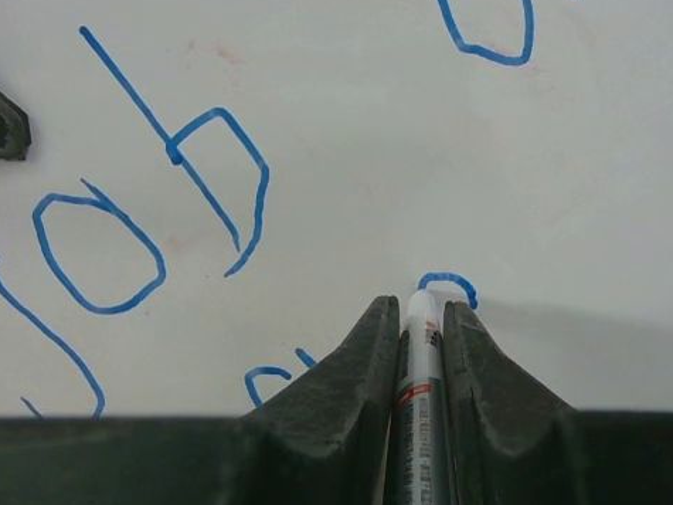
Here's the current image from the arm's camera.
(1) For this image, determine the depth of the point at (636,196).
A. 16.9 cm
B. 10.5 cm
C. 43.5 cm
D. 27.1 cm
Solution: A. 16.9 cm
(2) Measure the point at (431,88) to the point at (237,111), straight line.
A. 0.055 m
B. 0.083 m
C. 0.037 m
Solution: A. 0.055 m
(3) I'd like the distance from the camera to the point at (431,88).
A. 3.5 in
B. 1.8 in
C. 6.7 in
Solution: C. 6.7 in
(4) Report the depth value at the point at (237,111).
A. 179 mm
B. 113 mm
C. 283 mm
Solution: A. 179 mm
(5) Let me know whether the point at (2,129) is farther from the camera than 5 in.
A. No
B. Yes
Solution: B. Yes
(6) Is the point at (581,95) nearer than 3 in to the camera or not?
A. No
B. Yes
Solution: A. No
